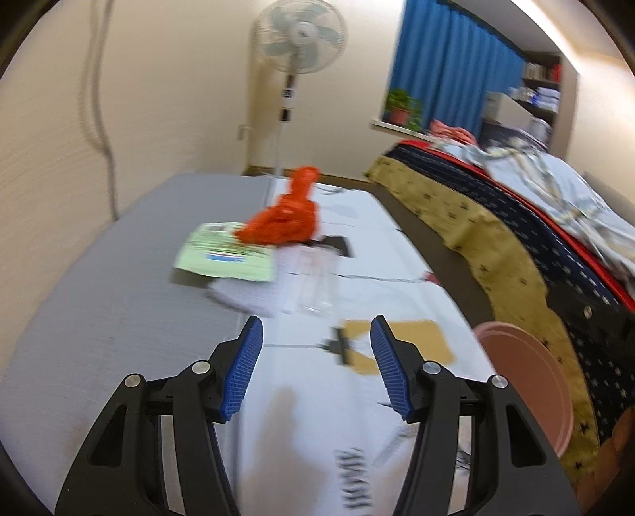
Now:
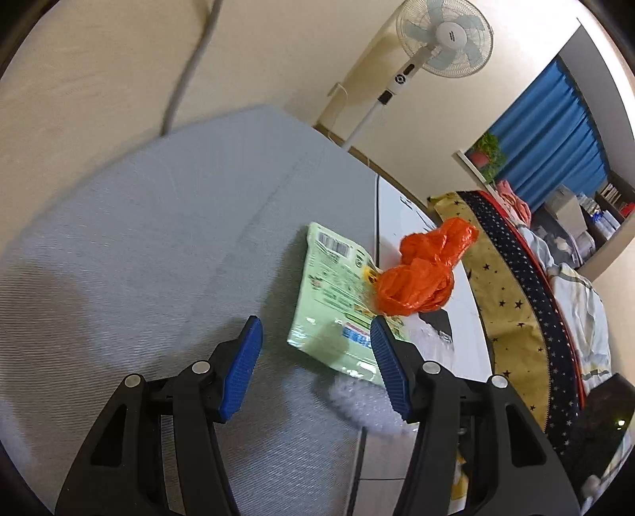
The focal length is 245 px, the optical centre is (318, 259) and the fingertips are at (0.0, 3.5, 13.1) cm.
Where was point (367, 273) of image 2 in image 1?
[235, 231]
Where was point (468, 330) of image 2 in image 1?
[378, 242]
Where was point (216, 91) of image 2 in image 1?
[136, 184]
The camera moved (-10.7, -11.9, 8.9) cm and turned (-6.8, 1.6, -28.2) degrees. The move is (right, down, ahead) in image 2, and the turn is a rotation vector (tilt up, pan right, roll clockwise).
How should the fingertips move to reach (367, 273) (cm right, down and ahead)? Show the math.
Same point in image 1: (235, 231)
Lens distortion: small
With the camera's turn undone = (235, 231) rotated by (6.8, -1.6, 28.2) degrees = (256, 162)
Shift in x = 256 - 367 = -111 px
Pixels from centre = 256 - 318 = -62 px
Depth = (focal length × move right - pixels from centre × move ahead) / shift = (245 × (-10.7) - (-62) × 8.9) / (-111) = (-2621.5 - (-551.8)) / (-111) = -2069.7 / (-111) = 18.6 cm
Right of the camera = (x - centre x) × depth / focal length = (367 - 318) × 18.6 / 245 = 3.7 cm
Down from the camera = (y - centre y) × depth / focal length = (273 - 259) × 18.6 / 245 = 1.1 cm
From the fingertips = (right, down, depth) - fingertips = (3.7, 1.1, 18.6) - (0.0, 3.5, 13.1) = (3.7, -2.4, 5.5) cm
Between the fingers? no
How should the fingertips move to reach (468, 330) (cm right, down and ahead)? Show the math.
Same point in image 1: (378, 242)
Lens distortion: too large to triangulate
Depth ≈ 27.8 cm
Right of the camera ≈ 20.4 cm
Down from the camera ≈ 9.6 cm
From the fingertips = (right, down, depth) - fingertips = (20.4, 9.6, 27.8) - (0.0, 3.5, 13.1) = (20.4, 6.1, 14.7) cm
Between the fingers? no
